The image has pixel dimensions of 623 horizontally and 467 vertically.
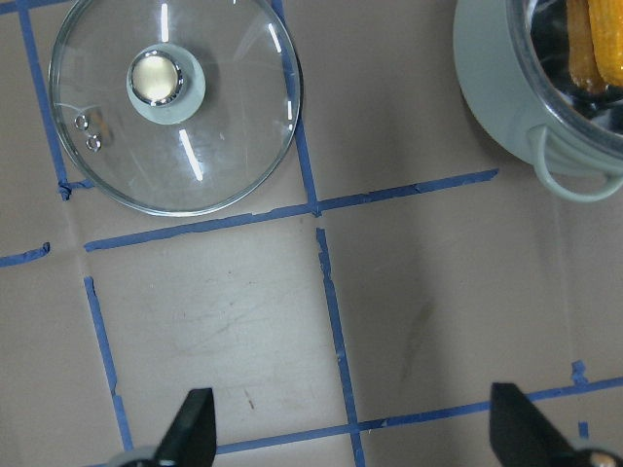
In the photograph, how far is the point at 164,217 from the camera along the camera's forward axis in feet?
1.472

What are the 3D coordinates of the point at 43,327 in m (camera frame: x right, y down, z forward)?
(-0.280, 0.097, 0.461)

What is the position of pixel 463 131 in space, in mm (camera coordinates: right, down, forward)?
(144, -98, 438)

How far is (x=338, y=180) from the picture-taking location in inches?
17.47

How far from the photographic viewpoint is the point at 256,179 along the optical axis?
443 mm

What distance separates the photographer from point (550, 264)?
1.490ft

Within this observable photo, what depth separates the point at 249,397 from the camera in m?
0.471

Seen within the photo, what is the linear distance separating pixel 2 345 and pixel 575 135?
1.829 ft

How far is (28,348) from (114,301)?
0.105 m

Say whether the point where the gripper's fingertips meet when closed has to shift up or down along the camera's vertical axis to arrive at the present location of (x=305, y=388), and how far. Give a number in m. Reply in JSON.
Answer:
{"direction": "down", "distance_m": 0.105}

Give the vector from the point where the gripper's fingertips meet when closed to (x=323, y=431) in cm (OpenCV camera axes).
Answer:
(-0.4, 15.2, 31.5)

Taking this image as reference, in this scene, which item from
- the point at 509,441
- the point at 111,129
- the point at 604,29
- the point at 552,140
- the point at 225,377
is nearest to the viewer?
the point at 509,441

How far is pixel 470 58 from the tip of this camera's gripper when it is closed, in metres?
0.296

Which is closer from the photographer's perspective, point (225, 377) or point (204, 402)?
point (204, 402)

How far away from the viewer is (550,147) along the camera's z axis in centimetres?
33.4

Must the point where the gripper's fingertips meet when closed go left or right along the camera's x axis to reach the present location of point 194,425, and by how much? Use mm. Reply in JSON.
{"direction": "left", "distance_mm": 45}

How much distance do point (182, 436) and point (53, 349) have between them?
0.427 m

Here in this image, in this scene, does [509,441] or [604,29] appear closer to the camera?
[509,441]

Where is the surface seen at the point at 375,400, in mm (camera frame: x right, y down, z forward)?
(62, 176, 472)

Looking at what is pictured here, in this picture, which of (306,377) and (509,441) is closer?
(509,441)

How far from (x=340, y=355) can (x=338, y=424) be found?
76mm

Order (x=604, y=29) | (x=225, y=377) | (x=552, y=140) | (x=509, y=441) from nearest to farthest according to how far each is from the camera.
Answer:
(x=509, y=441) → (x=552, y=140) → (x=604, y=29) → (x=225, y=377)

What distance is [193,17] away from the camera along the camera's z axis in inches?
16.70

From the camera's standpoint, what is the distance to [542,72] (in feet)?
0.992

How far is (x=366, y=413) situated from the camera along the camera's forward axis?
1.554 feet

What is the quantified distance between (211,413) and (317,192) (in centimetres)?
32.0

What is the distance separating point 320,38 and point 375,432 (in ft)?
1.323
